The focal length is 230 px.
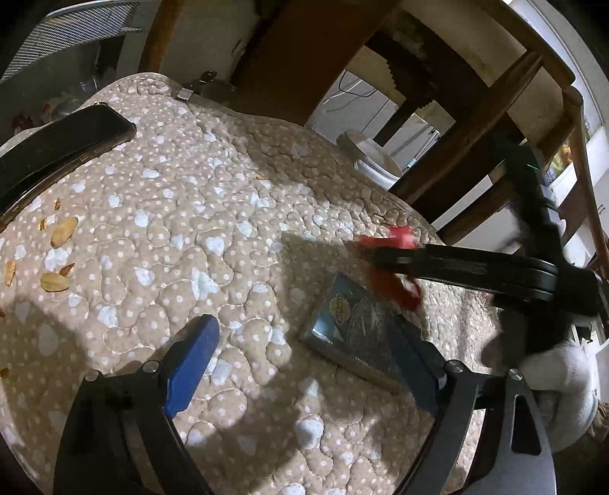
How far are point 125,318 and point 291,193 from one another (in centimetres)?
17.8

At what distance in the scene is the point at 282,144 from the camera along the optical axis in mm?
228

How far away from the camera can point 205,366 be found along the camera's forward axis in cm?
9.1

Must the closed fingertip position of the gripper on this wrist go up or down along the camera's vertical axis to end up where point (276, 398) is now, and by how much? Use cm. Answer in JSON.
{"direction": "down", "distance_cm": 4.1}

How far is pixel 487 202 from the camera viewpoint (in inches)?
9.01

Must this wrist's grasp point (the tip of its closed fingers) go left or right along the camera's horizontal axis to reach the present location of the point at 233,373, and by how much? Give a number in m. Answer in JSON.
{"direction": "left", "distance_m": 0.035}

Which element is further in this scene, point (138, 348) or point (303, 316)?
point (303, 316)

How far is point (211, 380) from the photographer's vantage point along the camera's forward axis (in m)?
0.10

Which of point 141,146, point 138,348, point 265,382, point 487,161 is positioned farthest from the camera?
point 487,161

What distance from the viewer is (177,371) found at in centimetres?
7.0

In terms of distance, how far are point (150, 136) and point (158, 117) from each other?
4.1 cm

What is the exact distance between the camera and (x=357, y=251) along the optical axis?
0.22m

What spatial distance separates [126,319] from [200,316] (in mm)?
41

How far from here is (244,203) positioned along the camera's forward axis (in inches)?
7.03

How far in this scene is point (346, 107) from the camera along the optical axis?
116.5cm

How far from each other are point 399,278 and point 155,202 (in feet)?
0.63

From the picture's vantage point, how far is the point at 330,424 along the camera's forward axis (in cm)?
10.7

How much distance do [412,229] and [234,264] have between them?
0.22 m

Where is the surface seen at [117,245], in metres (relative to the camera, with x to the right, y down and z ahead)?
(-0.106, -0.004, 0.103)

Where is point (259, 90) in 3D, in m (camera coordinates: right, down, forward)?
(-0.047, -0.174, 0.204)

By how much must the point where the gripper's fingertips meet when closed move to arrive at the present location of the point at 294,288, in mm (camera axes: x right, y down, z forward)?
(-6, -11, 24)

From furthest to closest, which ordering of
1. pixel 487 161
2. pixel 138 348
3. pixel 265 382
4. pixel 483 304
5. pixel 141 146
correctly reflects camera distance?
pixel 483 304
pixel 487 161
pixel 141 146
pixel 265 382
pixel 138 348

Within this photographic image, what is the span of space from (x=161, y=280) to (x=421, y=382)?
5.23 inches

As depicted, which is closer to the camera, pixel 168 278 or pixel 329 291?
pixel 168 278

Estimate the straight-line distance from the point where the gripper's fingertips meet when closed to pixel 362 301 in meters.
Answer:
0.04

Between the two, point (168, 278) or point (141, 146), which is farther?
point (141, 146)

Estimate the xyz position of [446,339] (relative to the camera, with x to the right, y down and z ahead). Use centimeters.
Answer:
(15.6, 9.4, 20.7)
